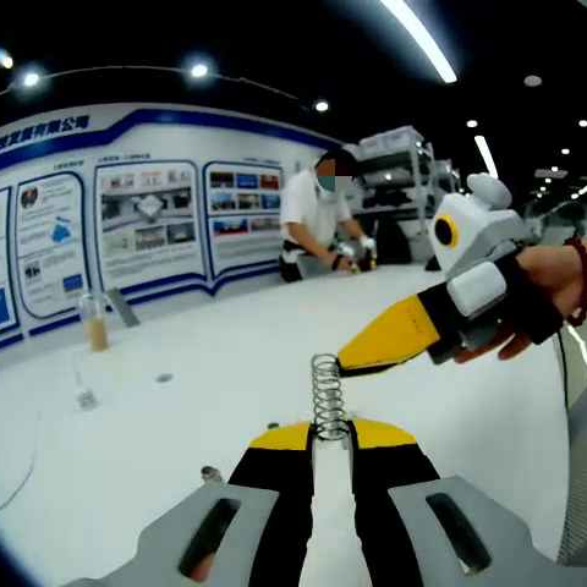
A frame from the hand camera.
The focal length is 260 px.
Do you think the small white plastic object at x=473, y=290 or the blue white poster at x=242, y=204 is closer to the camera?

small white plastic object

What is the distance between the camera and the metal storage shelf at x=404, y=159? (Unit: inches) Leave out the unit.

88.3

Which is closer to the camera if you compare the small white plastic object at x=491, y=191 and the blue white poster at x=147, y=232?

small white plastic object

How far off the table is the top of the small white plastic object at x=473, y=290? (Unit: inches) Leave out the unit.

7.4

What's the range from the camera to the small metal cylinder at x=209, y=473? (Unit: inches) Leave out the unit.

5.8

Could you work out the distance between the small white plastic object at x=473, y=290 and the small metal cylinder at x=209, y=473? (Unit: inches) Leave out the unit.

8.4

